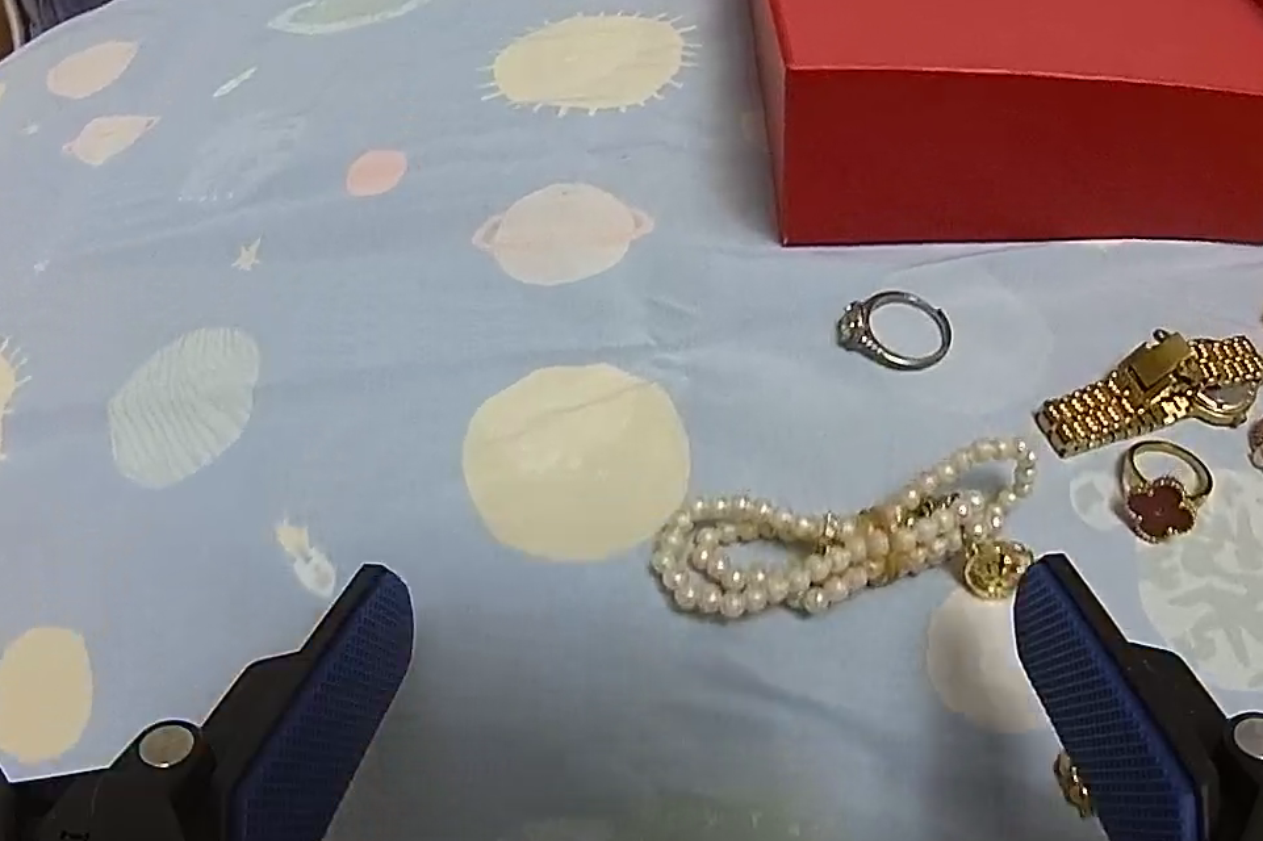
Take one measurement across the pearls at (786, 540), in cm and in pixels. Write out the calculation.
Physical size ≈ 6.3 cm
Endpoints: (652, 555), (1006, 516)
Size in the image = √((1006 - 652)² + (555 - 516)²) = 356 px
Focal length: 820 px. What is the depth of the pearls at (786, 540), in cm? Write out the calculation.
Distance from the camera = focal length · physical size / size in the image = 820 · 6.3 / 356 = 14.5 cm
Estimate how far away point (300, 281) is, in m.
0.189
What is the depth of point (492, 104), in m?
0.233
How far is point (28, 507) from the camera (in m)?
0.145
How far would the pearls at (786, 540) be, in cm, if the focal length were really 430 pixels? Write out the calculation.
Distance from the camera = focal length · physical size / size in the image = 430 · 6.3 / 356 = 7.6 cm
